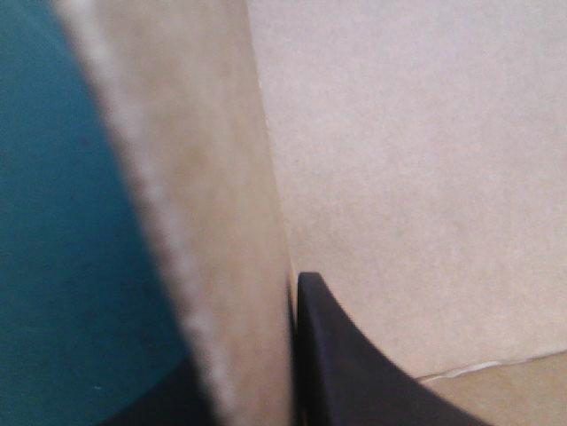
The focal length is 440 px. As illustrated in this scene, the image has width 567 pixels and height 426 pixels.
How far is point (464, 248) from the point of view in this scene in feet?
0.53

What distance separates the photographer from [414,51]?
146 mm

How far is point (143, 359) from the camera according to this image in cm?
15.6

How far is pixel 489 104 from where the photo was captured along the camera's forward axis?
0.500 ft

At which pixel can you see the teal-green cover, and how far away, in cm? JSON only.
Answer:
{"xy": [61, 221], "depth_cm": 14.4}

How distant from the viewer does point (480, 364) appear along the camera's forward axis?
0.17 metres

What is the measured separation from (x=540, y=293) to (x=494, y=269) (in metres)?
0.02

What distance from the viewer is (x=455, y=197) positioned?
0.518 ft

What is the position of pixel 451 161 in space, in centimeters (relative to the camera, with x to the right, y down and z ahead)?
(6.0, -1.0, 15.5)

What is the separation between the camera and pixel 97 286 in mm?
149

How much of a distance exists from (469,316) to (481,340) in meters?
0.01

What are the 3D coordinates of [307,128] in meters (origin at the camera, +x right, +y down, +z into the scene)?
(0.009, -0.021, 0.147)

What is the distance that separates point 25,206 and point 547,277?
18.7 centimetres

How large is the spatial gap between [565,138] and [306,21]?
102 millimetres

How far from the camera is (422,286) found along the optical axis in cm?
16.3
